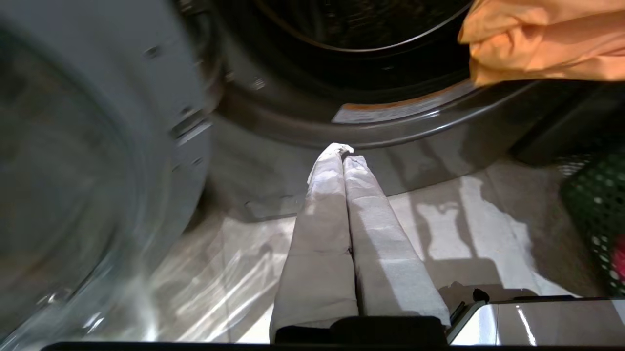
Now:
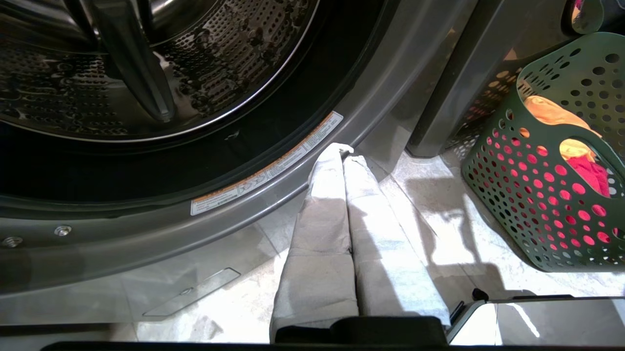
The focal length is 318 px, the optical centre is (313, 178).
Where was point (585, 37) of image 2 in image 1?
out of view
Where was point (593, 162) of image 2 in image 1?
out of view
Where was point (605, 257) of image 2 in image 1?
out of view
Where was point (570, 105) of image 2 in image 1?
out of view
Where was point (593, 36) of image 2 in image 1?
out of view
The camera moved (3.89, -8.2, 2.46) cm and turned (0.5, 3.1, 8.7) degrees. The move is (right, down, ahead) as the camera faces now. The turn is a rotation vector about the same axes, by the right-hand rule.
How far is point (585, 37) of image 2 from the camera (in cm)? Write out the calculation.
Same point in image 1: out of view, so can't triangulate
Estimated depth: about 54.6 cm
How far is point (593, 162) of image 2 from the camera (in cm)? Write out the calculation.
Same point in image 1: out of view, so can't triangulate
Estimated depth: about 45.0 cm
